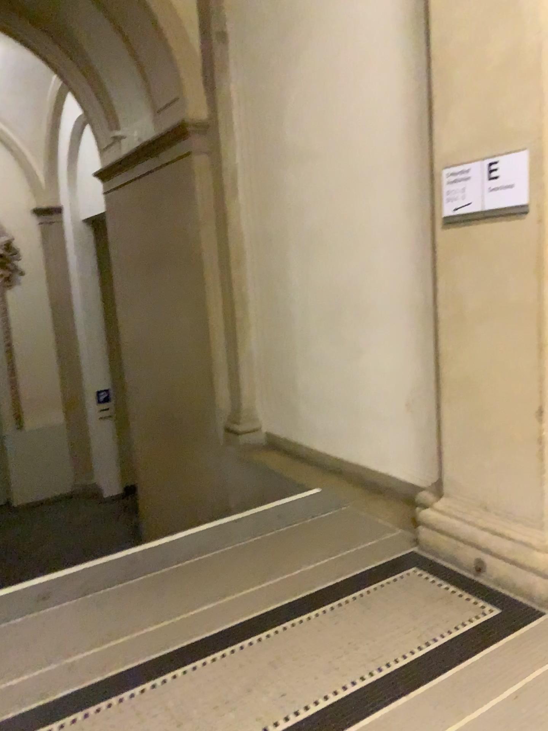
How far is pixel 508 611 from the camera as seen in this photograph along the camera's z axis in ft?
7.97

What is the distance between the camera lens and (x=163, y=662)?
7.38 feet

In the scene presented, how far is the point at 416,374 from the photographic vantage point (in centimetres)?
343

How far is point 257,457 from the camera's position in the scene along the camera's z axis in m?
4.74

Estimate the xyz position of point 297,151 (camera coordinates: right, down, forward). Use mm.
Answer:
(162, -1389, 4086)

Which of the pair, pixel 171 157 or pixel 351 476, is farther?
pixel 171 157

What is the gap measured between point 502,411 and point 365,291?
52.5 inches

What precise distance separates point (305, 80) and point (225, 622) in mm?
3267

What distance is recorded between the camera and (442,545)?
2.89 metres

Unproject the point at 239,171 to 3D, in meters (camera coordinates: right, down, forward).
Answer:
(-0.26, -1.45, 4.71)

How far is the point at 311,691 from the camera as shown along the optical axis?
2061 mm

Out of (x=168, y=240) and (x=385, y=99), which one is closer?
(x=385, y=99)

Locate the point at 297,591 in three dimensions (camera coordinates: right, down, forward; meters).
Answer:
(0.11, 1.04, 2.69)

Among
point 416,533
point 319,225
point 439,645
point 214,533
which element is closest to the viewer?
point 439,645

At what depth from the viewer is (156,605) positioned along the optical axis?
8.70 ft

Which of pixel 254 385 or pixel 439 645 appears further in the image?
pixel 254 385

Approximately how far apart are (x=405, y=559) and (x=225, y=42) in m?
3.93

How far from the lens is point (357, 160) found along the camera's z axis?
3596 mm

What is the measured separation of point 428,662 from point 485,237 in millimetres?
1689

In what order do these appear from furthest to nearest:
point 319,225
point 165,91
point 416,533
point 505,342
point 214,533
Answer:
point 165,91 → point 319,225 → point 214,533 → point 416,533 → point 505,342

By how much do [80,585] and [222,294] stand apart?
8.63 ft

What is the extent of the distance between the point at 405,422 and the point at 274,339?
148 cm

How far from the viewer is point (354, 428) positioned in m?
3.96
